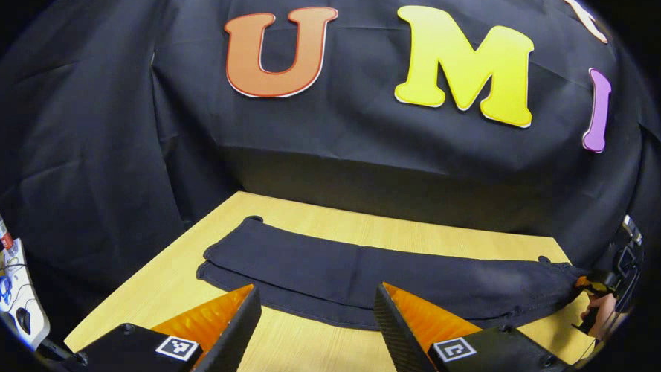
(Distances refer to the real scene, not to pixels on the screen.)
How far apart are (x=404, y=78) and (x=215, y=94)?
508 mm

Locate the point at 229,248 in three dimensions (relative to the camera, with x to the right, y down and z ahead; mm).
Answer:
(-218, 151, 465)

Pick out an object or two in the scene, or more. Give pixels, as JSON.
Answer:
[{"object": "small bottle", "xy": [1, 227]}]

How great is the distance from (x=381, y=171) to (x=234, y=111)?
43.7 centimetres

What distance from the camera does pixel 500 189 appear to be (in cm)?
52.3

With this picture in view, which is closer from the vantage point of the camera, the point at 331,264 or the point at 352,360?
the point at 352,360

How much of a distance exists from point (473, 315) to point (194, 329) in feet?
1.457

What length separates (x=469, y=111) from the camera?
454mm

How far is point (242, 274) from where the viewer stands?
0.406 metres

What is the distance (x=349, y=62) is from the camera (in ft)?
1.580

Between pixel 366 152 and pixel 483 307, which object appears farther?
pixel 366 152

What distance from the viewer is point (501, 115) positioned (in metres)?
0.432

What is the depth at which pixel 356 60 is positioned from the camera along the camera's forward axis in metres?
0.474

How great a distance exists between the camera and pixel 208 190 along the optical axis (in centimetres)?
75.2

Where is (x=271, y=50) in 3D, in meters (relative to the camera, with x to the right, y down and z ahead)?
(-0.150, -0.400, 0.512)

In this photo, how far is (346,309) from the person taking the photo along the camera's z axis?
352mm

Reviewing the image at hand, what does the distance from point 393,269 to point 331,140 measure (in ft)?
1.193

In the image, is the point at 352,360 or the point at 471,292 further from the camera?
the point at 471,292
